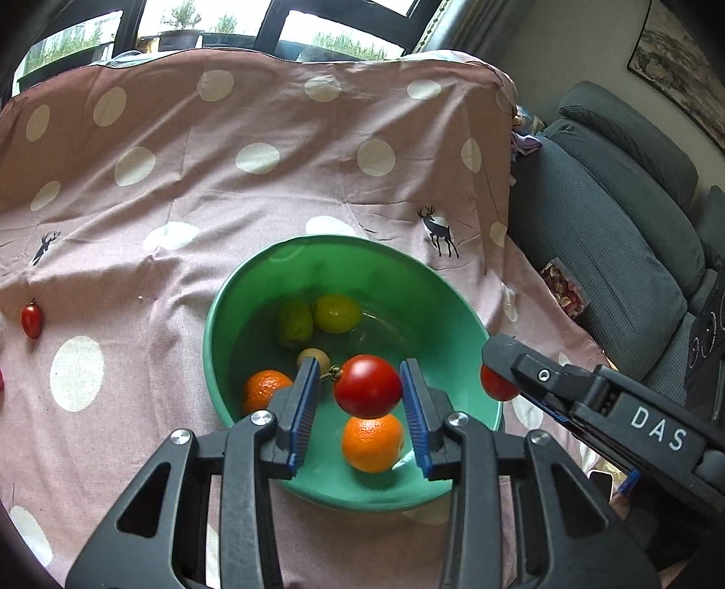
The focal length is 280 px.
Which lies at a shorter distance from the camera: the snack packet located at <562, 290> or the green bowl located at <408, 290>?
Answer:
The green bowl is nearer.
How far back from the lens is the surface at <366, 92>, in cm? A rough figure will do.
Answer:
Somewhere near 42 centimeters.
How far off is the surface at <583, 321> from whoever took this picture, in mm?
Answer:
Its depth is about 443 millimeters.
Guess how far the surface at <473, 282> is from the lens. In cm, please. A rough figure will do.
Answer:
Roughly 43 centimeters.
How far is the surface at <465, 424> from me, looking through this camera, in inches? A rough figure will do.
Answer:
3 inches or so.
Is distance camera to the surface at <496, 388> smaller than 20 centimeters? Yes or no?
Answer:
Yes.
